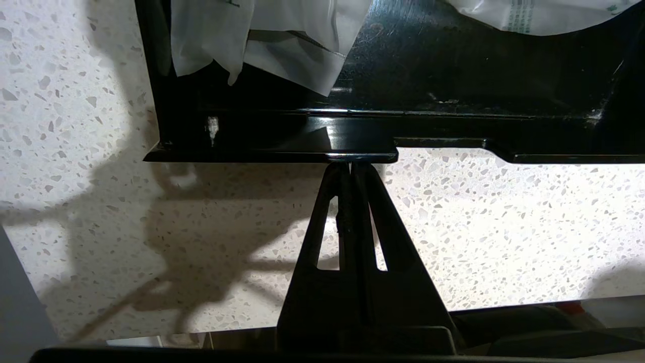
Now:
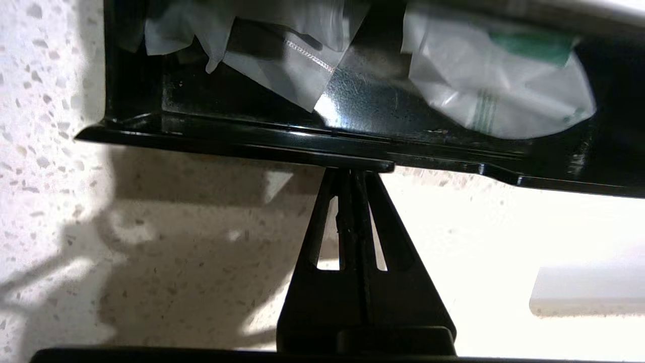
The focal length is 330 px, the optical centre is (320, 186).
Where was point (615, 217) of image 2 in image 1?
out of view
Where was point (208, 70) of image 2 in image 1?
moved
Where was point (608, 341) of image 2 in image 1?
out of view
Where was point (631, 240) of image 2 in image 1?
out of view
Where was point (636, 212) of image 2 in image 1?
out of view
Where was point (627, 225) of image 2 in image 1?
out of view
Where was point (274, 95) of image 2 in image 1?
moved
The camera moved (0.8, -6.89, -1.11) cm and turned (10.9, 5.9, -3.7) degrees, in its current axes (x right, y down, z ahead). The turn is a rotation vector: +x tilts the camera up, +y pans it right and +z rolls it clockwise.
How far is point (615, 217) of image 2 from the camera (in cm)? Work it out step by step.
Same point in image 1: out of view, so can't triangulate
Estimated depth ≈ 20.1 cm
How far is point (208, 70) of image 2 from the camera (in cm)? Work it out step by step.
Same point in image 1: it moved, so can't triangulate
Estimated depth ≈ 12.4 cm
